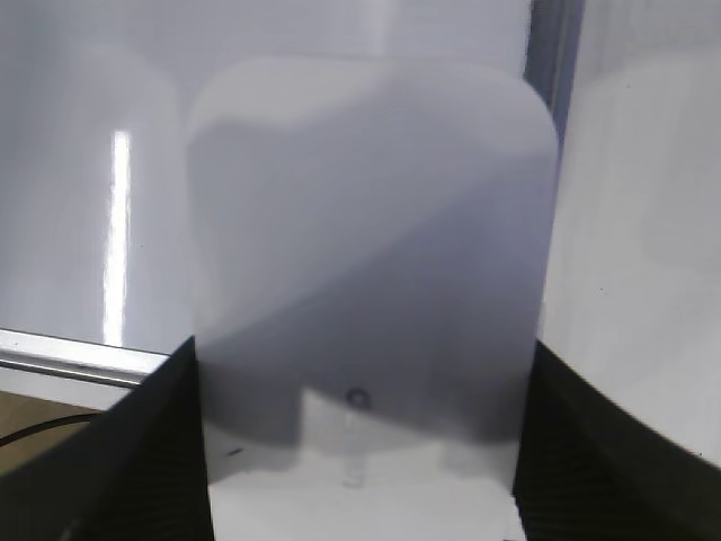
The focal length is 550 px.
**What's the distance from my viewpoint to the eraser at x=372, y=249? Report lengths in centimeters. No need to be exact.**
Approx. 9 cm.

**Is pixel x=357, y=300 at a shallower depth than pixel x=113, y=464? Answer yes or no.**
No.

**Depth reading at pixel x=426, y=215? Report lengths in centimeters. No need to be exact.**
Approx. 9 cm.

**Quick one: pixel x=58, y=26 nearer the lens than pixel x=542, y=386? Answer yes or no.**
No.

